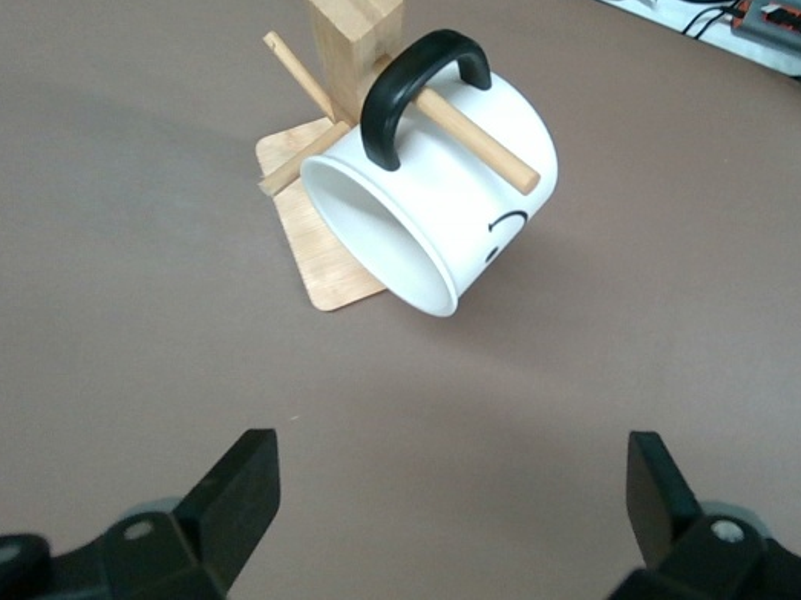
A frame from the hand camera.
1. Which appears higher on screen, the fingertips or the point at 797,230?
the point at 797,230
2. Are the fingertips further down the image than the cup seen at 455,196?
yes
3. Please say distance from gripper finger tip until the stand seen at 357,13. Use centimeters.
14.8 centimeters
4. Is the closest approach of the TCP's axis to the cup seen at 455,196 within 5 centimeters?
no
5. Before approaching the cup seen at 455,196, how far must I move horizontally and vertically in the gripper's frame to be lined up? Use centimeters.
left 0.4 centimeters; up 7.2 centimeters
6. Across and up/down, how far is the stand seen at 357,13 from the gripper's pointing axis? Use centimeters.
left 3.5 centimeters; up 13.5 centimeters
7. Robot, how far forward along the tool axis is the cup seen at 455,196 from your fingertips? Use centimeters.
8.8 centimeters
